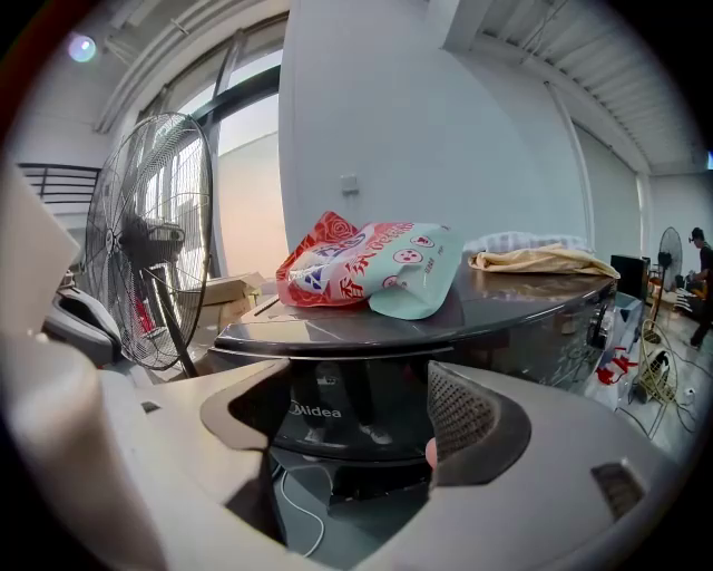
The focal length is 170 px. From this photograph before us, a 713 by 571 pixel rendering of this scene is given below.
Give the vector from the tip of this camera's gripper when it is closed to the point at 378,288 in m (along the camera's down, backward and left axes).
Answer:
(-0.049, -0.036, -0.026)

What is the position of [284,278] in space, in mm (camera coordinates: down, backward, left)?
(-8, -259, 115)

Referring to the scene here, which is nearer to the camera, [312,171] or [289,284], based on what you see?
[289,284]

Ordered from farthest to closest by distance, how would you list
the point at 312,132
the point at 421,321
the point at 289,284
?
1. the point at 312,132
2. the point at 289,284
3. the point at 421,321

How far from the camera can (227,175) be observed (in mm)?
1158

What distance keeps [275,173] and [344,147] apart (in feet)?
2.306

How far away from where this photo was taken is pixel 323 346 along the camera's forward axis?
103 mm

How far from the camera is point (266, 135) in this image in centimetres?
105.8

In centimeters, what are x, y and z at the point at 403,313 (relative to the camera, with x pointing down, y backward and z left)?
(2.5, -13.5, -3.9)

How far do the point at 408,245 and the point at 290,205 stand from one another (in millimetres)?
894

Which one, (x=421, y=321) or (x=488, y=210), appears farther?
(x=488, y=210)

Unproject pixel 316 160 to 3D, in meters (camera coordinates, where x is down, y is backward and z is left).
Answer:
(-0.664, -0.778, 0.211)

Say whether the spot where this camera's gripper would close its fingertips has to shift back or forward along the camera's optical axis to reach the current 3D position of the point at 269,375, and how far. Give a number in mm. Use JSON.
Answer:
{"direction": "back", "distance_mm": 45}

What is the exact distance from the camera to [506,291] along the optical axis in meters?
0.127

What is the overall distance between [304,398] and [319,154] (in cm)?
103.8

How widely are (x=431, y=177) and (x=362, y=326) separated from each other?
939 mm

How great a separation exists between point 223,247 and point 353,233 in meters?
1.556

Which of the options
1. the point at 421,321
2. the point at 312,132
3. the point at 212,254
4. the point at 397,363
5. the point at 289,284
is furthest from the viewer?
the point at 212,254

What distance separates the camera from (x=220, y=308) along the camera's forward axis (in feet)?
2.894

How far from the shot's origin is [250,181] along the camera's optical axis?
3.793ft

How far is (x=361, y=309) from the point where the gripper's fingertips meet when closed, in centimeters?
7.4

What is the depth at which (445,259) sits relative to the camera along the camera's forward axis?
0.144m

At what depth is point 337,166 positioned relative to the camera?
0.782 metres

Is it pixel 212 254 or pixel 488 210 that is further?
pixel 212 254

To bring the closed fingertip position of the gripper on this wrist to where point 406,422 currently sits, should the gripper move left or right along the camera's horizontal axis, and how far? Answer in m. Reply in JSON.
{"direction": "right", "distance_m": 0.042}

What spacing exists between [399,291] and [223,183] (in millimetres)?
1877

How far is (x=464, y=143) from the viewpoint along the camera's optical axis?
2.255 ft
